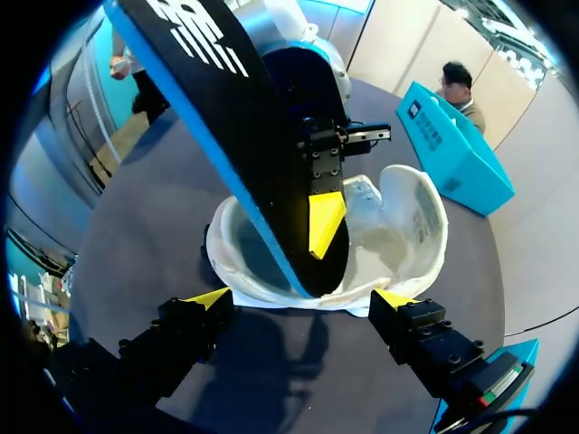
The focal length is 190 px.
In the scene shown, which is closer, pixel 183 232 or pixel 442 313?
pixel 442 313

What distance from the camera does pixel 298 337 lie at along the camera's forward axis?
184 mm

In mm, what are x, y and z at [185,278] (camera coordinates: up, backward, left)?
(-66, -185, 137)

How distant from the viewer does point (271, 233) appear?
0.231 feet

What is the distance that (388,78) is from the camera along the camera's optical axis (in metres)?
1.405

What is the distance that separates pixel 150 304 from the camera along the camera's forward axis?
6.23 inches

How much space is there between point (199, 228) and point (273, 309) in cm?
13.5

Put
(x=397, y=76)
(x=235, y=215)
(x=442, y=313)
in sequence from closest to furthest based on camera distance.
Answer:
(x=442, y=313), (x=235, y=215), (x=397, y=76)

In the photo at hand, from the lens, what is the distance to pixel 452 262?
0.906 ft

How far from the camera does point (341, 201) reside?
0.372 feet

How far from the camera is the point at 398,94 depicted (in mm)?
1552

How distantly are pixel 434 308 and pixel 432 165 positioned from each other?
15.76 inches

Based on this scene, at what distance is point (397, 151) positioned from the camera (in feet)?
1.270

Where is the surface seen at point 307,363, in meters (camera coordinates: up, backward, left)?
(-0.157, -0.171, -0.005)

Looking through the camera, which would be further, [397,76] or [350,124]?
[397,76]

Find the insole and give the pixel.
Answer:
(245,136)

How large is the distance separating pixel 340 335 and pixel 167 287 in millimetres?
212

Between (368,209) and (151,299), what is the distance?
0.261m
